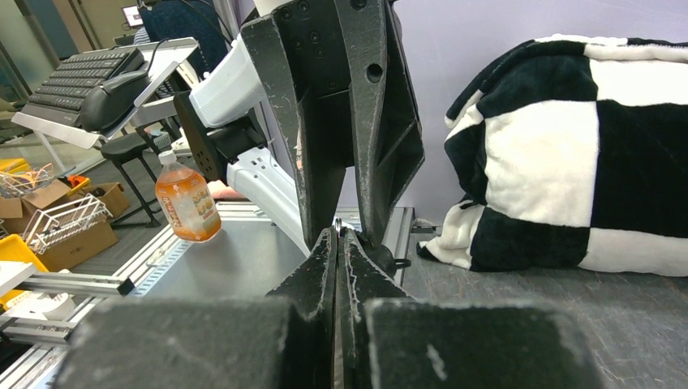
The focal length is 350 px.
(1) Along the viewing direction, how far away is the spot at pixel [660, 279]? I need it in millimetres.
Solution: 494
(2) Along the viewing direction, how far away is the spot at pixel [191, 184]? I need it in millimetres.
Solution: 706
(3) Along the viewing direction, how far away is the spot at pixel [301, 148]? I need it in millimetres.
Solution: 174
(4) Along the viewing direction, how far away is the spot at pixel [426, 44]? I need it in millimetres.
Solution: 580
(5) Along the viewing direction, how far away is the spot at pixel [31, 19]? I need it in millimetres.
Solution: 4172
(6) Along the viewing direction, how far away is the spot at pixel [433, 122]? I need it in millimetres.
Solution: 644
